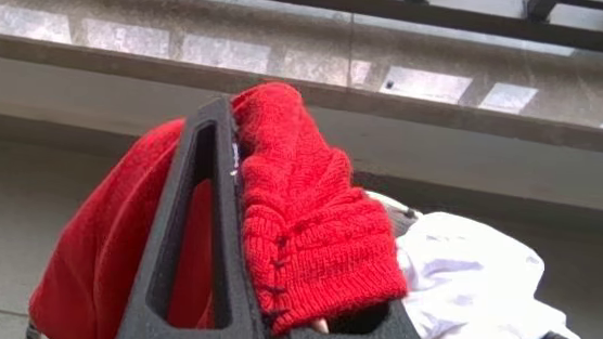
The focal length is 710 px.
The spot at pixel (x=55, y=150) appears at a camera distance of 38 inches.
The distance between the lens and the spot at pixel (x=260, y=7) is 32 inches.
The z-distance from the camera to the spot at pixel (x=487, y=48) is 33 inches.
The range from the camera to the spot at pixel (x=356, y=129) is 34 inches.
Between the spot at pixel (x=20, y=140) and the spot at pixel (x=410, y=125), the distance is 21 inches.
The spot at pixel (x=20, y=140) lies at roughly 38 inches from the camera.
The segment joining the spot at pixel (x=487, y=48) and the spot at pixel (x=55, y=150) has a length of 23 inches.
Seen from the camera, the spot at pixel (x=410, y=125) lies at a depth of 33 inches.
